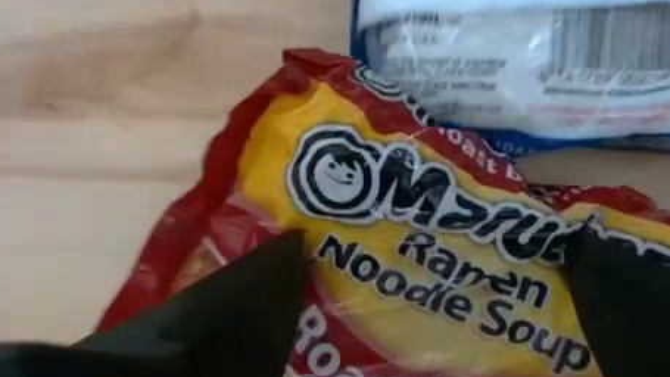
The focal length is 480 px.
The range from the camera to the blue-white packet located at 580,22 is 10 cm.
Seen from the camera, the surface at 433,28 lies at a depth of 11 cm.
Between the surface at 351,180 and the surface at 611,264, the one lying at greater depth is the surface at 351,180.
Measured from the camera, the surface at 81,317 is 17 cm away.
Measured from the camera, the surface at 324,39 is 15 cm away.
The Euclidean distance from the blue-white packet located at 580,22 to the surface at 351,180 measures 7 cm.
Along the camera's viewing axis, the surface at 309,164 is 11 cm out.
